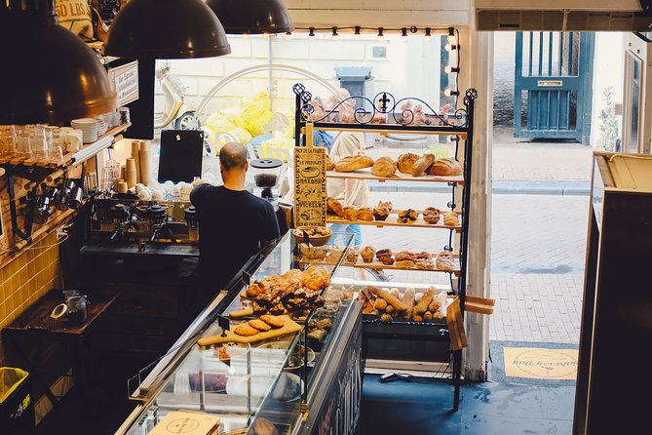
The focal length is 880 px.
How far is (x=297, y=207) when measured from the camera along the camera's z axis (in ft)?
19.7

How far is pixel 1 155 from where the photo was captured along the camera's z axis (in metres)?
4.99

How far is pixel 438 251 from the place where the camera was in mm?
9352

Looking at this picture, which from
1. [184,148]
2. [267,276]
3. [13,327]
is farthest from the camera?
[184,148]

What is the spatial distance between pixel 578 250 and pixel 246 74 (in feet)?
14.5

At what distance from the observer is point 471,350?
254 inches

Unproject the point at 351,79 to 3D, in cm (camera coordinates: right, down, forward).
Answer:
(20, -107, 687)

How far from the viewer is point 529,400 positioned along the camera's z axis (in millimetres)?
6160

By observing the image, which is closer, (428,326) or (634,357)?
(634,357)

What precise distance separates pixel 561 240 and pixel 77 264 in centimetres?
555

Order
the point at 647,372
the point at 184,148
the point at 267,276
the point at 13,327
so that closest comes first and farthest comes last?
the point at 647,372 → the point at 267,276 → the point at 13,327 → the point at 184,148

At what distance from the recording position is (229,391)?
3.46 metres

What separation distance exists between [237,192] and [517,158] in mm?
8344

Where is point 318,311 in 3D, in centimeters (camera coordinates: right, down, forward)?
(-4, 47, 438)

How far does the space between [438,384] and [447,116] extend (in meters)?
1.95

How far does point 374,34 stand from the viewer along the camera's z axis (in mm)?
6367

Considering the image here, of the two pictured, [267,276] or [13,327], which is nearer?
[267,276]

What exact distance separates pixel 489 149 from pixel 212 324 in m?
2.89

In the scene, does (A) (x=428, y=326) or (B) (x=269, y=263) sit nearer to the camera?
(B) (x=269, y=263)

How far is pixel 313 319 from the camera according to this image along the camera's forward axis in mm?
4301

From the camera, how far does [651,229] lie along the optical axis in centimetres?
322

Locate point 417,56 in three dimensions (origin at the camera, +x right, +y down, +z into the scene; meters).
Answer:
(0.68, -1.20, 6.57)

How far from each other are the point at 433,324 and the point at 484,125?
142cm
